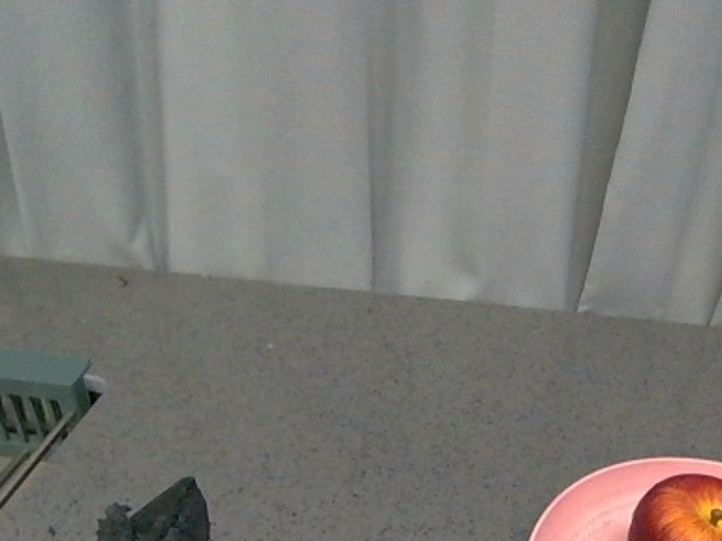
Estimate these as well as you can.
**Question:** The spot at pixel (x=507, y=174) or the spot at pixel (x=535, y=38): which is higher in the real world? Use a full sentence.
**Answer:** Of the spot at pixel (x=507, y=174) and the spot at pixel (x=535, y=38), the spot at pixel (x=535, y=38) is higher.

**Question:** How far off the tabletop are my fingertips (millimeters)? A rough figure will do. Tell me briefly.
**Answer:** The fingertips are 281 millimetres off the tabletop.

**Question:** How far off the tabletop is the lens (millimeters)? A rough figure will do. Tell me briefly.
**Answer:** The lens's height over the tabletop is 352 millimetres.

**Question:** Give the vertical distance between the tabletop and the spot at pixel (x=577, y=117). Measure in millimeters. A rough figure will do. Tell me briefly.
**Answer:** The spot at pixel (x=577, y=117) is 185 millimetres above the tabletop.

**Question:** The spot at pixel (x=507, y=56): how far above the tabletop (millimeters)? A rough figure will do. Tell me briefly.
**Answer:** The spot at pixel (x=507, y=56) is 229 millimetres above the tabletop.

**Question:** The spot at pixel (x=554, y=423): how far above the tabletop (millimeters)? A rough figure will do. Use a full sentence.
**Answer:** Relative to the tabletop, the height of the spot at pixel (x=554, y=423) is 0 millimetres.

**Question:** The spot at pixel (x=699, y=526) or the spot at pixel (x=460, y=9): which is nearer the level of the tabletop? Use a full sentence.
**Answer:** Of the spot at pixel (x=699, y=526) and the spot at pixel (x=460, y=9), the spot at pixel (x=699, y=526) is lower.

